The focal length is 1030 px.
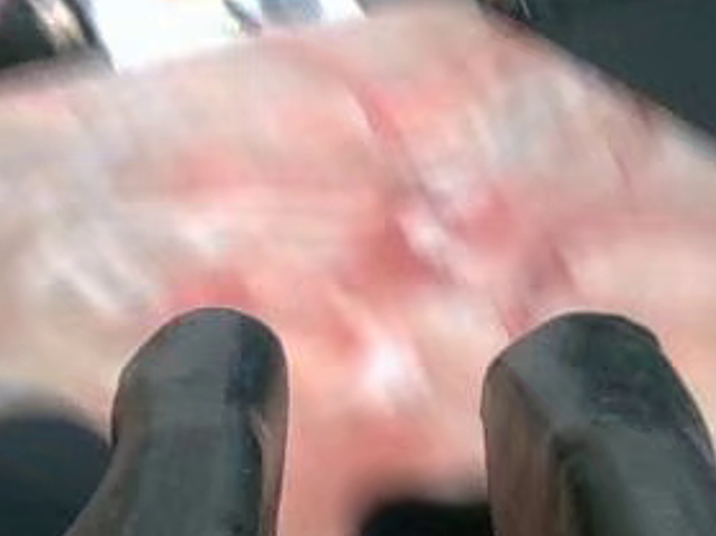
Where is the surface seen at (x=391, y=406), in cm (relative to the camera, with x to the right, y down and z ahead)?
(0.9, 4.0, 29.6)

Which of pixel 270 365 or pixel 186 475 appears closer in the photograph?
pixel 186 475

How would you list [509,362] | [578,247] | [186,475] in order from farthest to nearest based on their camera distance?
[578,247]
[509,362]
[186,475]

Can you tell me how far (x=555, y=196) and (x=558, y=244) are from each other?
39 mm

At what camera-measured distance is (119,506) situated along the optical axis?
0.067 m

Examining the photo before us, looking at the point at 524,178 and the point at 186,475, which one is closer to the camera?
the point at 186,475

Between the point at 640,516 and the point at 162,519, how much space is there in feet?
0.101

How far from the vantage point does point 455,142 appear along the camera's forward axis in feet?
1.482

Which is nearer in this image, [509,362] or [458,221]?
[509,362]

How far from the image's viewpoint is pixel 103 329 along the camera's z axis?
1.159 ft

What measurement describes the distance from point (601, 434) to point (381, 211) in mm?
329

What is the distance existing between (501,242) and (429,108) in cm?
13.5

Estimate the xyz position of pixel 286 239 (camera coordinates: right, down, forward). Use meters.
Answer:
(-0.028, -0.010, 0.393)

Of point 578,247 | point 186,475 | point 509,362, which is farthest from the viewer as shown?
point 578,247

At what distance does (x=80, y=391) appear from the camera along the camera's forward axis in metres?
0.322

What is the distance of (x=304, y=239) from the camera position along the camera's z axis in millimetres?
392

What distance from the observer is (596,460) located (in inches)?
2.85

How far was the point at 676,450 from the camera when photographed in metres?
0.073

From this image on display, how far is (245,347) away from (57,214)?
0.366 m

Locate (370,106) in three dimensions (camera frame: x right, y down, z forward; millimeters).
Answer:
(5, -76, 500)

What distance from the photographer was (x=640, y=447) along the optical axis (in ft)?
0.239

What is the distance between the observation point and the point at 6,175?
490mm
